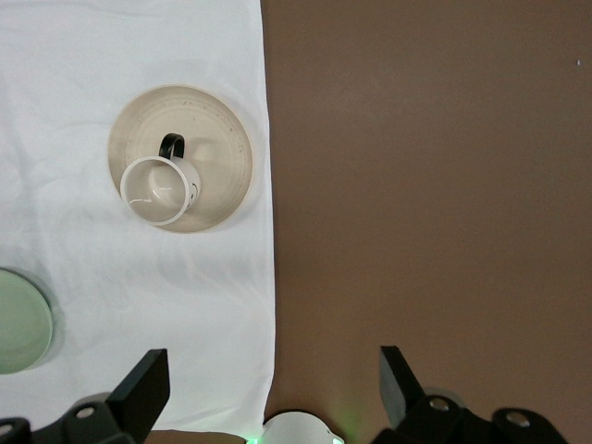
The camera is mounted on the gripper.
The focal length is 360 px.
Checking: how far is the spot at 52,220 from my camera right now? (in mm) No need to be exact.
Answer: 605 millimetres
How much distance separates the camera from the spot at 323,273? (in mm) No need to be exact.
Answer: 623 millimetres
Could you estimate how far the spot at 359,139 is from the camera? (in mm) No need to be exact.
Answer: 573 millimetres
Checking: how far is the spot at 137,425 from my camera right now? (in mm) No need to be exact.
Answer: 120 millimetres
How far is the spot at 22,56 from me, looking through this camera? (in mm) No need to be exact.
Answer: 549 millimetres
